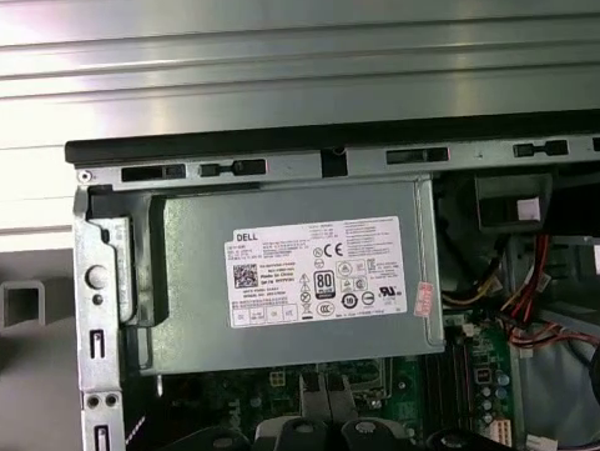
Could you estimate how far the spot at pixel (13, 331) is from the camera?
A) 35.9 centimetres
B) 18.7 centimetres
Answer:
A) 35.9 centimetres
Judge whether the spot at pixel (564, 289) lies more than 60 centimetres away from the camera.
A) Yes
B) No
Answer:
B) No
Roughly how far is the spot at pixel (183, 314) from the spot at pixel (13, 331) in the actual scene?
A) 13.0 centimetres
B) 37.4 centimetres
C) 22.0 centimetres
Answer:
C) 22.0 centimetres
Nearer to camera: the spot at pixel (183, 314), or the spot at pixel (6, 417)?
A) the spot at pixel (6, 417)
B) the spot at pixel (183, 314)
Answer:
B) the spot at pixel (183, 314)
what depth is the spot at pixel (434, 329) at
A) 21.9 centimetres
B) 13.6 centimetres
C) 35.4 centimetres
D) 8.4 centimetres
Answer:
A) 21.9 centimetres
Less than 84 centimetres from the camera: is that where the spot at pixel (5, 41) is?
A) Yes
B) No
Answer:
A) Yes
